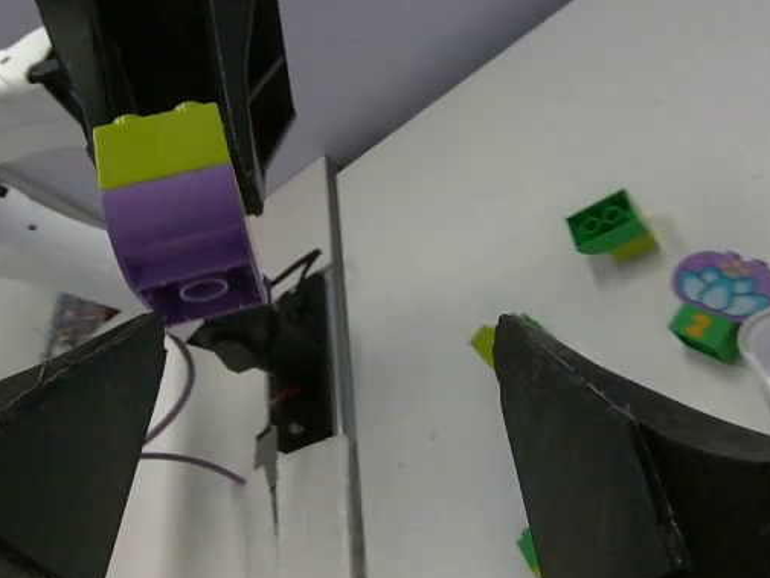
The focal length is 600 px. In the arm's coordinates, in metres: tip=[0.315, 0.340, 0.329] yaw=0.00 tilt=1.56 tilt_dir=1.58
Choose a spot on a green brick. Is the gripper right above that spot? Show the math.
Green brick: at (139, 148)
Spot straight below the gripper: (714, 553)
Offset right in the picture ≈ -0.016 m
Offset up in the picture ≈ 0.032 m
Picture right, in the arm's axes = (cos(yaw), sin(yaw)) = (cos(0.00), sin(0.00)) = (1.000, 0.000)
Picture up, in the arm's axes = (-sin(yaw), cos(yaw)) = (0.000, 1.000)
Move = offset right × picture right + offset up × picture up = -0.016 × (1.000, 0.000) + 0.032 × (0.000, 1.000) = (-0.016, 0.032) m
Goal = tip + move = (0.315, 0.340) + (-0.016, 0.032) = (0.299, 0.372) m
Distance to move = √((-0.016)² + 0.032²) = 0.036 m
Lined up (within 0.02 m)? 0.036 ≥ 0.02, so no
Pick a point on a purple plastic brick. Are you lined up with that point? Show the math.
Purple plastic brick: at (179, 235)
Spot straight below the gripper: (714, 553)
Offset right in the picture ≈ -0.014 m
Offset up in the picture ≈ 0.013 m
Picture right, in the arm's axes = (cos(yaw), sin(yaw)) = (cos(0.00), sin(0.00)) = (1.000, 0.000)
Picture up, in the arm's axes = (-sin(yaw), cos(yaw)) = (0.000, 1.000)
Move = offset right × picture right + offset up × picture up = -0.014 × (1.000, 0.000) + 0.013 × (0.000, 1.000) = (-0.014, 0.013) m
Goal = tip + move = (0.315, 0.340) + (-0.014, 0.013) = (0.301, 0.353) m
Distance to move = √((-0.014)² + 0.013²) = 0.019 m
Lined up (within 0.02 m)? 0.019 < 0.02, so yes
